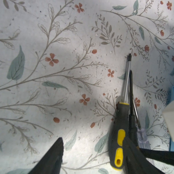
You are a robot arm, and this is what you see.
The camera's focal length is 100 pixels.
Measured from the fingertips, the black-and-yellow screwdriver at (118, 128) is 5.9 centimeters away.
